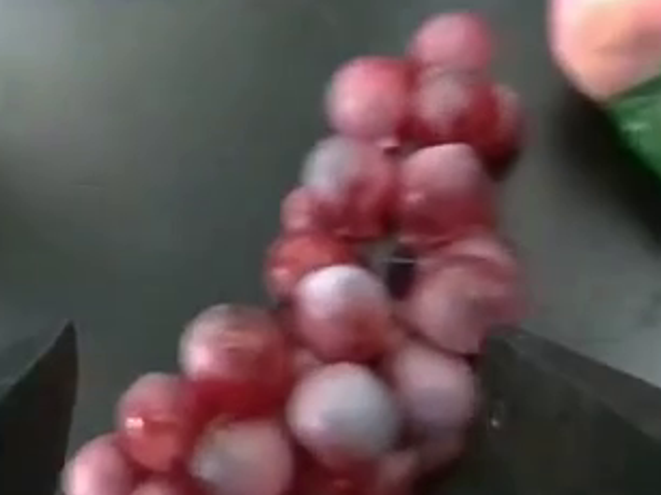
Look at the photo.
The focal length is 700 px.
What's the extra depth of the point at (132, 104) beyond the point at (627, 173) in centimetres? A rough figure will do. Reply in plain English.
Answer: Approximately 3cm.
What's the extra depth of the point at (93, 69) beyond the point at (485, 143) in centimetres? A rough figure will do. Reply in plain English.
Answer: Approximately 6cm.
What is the depth value of the point at (156, 121) in centimetres? A rough figure will do. Reply in plain English.
Answer: The depth is 20cm.
The point at (41, 119) is how far from the camera in centimetres? A rough figure will do. Reply in plain English.
Answer: It's 21cm away.
Estimate, in the real 3D scene, the distance from the point at (627, 173) to the point at (156, 121). I need it in centimetres. A rough figure will do. Reply in plain English.
Answer: Somewhere around 12cm.
Please estimate how far the point at (218, 119) lies from the point at (93, 69). I need it in centimetres. A rough figure will do. Reply in plain English.
Answer: It's about 5cm.
What's the depth to the point at (218, 119) in centimetres? A rough figure will do. Reply in plain English.
Answer: 19cm or so.
Give an estimate of the distance between the point at (485, 143) and the point at (41, 119). I need it in centimetres. A rough figure will do. Reply in plain English.
Answer: approx 14cm
